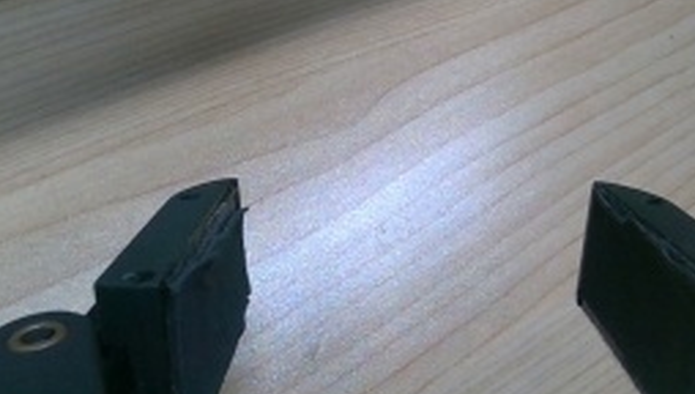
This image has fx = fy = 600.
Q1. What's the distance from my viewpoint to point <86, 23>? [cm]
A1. 16.1

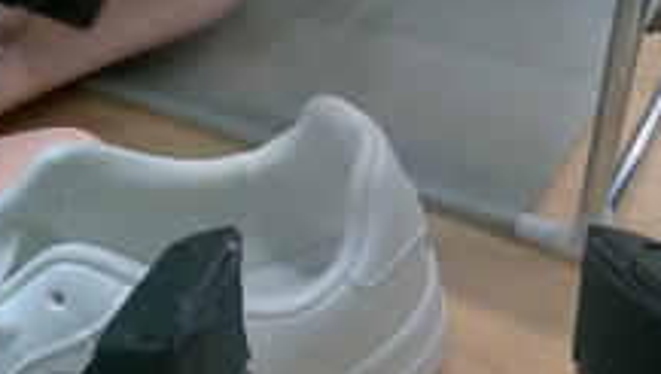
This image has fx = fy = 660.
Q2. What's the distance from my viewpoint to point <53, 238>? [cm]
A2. 21.1

